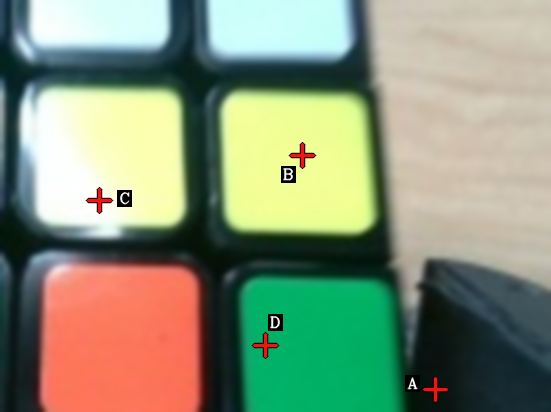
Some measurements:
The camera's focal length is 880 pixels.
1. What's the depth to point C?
0.084m
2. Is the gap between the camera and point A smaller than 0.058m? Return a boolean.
false
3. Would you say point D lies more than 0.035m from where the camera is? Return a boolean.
true
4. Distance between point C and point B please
0.021m
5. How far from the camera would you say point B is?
0.092m
